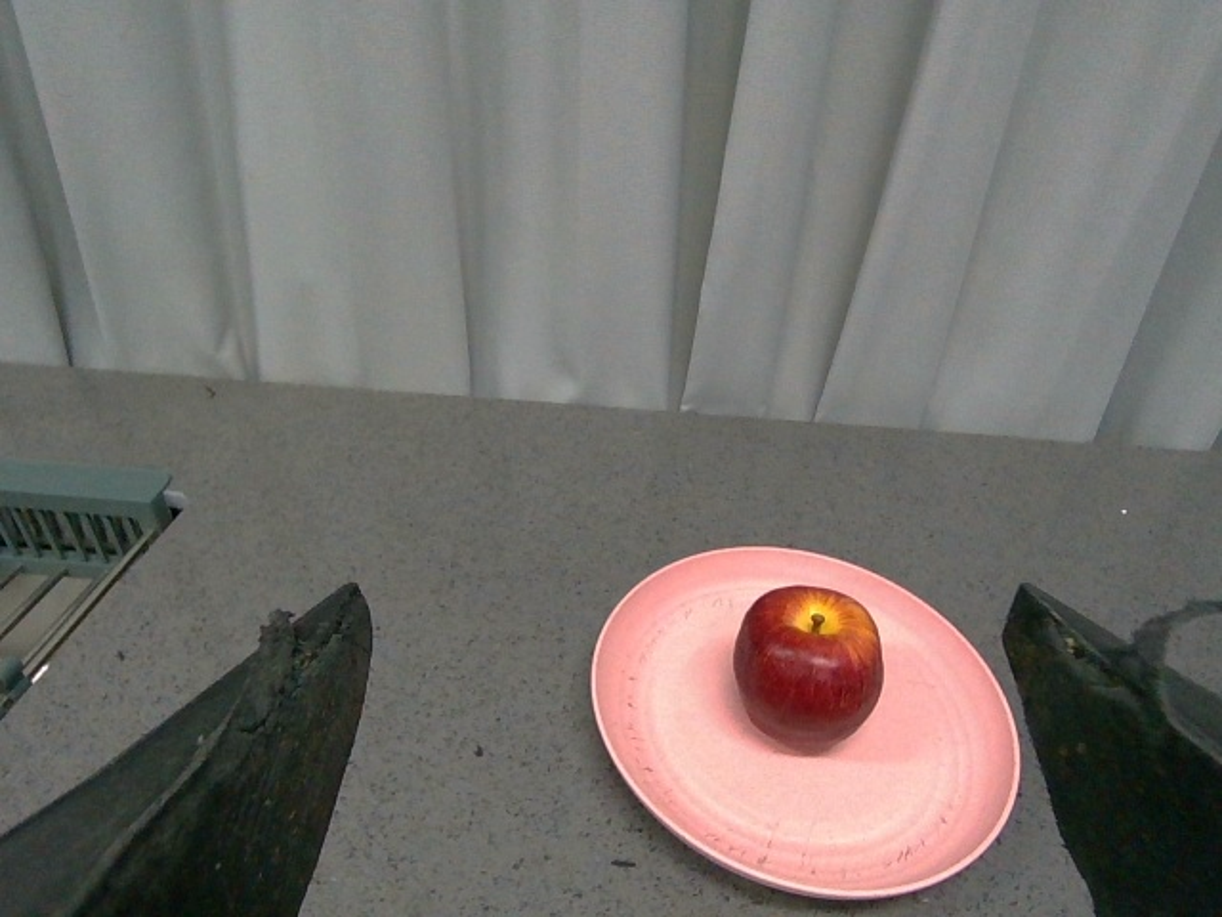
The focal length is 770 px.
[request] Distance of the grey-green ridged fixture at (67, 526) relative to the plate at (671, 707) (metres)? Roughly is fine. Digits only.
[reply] 0.50
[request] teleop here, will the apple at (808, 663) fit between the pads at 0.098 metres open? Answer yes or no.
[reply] yes
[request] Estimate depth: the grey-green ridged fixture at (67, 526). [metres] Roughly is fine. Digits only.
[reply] 0.59
